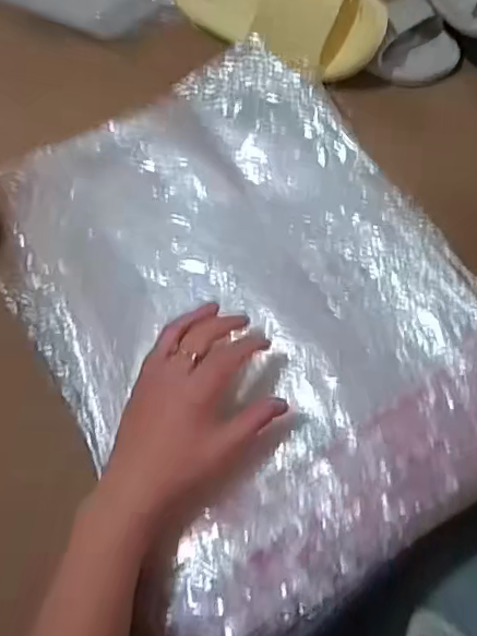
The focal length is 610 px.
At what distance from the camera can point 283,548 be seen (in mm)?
473

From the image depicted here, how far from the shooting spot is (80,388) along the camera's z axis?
538 mm

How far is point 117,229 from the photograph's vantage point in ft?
1.907

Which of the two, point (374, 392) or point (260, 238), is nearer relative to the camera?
point (374, 392)

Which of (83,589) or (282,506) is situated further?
(282,506)

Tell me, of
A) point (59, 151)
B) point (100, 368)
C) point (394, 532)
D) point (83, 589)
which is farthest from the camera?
point (59, 151)

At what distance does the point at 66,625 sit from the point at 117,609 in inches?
1.26

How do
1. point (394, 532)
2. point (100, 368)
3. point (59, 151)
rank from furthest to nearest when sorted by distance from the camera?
point (59, 151), point (100, 368), point (394, 532)

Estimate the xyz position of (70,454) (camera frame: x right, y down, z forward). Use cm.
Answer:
(-15.9, 12.5, 63.5)

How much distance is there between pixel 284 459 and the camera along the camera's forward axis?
0.486 m

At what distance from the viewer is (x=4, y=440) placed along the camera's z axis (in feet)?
1.955

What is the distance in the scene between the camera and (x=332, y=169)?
569mm

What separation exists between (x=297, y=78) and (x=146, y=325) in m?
0.288

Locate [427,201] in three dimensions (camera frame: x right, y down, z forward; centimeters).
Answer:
(23.7, -14.7, 73.8)

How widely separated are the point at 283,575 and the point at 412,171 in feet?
1.560

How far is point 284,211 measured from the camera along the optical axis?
57.3 cm

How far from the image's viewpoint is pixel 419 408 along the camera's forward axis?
49.1 cm

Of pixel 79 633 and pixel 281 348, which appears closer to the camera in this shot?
pixel 79 633

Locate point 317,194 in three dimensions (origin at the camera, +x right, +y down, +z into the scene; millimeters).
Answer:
(76, -119, 569)

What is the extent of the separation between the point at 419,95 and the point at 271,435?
43.8cm

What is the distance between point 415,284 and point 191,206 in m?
0.222

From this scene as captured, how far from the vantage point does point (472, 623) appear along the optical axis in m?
0.553
